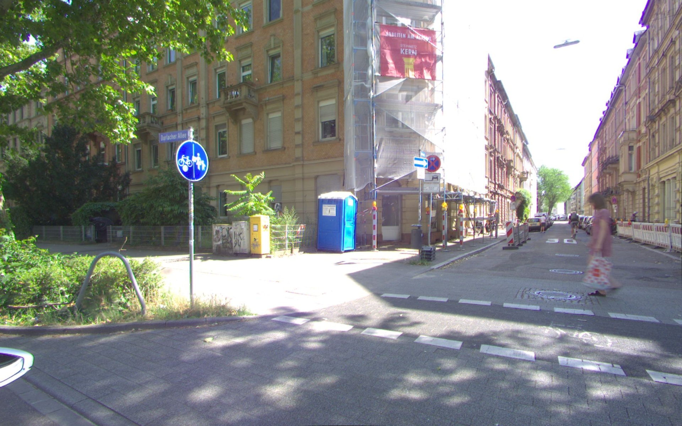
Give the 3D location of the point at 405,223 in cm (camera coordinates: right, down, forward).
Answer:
(313, 19, 1721)

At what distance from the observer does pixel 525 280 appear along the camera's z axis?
26.4ft

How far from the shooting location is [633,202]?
3327 cm

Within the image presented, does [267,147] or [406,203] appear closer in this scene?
[406,203]

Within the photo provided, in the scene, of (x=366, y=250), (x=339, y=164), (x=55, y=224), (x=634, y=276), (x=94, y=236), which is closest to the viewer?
(x=634, y=276)

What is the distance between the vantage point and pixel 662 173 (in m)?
24.3

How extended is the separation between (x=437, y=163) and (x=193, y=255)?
9153mm

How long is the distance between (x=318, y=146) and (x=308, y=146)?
689 millimetres

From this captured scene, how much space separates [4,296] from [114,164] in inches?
889

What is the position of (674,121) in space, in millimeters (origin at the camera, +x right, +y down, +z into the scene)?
(21283, -6006, 22295)

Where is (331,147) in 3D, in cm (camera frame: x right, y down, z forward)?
(-51, -349, 1749)

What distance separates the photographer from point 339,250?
13.1 meters

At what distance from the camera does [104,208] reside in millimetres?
20560

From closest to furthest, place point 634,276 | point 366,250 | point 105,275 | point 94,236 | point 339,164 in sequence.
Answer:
point 105,275
point 634,276
point 366,250
point 339,164
point 94,236

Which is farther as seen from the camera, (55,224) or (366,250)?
(55,224)

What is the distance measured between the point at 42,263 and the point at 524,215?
204ft

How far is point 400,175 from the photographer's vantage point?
1712 cm

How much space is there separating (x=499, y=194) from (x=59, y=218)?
4005 centimetres

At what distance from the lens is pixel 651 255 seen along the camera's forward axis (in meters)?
13.8

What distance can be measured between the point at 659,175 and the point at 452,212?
15.9 meters

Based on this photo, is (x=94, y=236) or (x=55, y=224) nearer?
(x=94, y=236)

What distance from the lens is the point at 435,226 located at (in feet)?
64.7

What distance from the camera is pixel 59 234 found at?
78.2ft
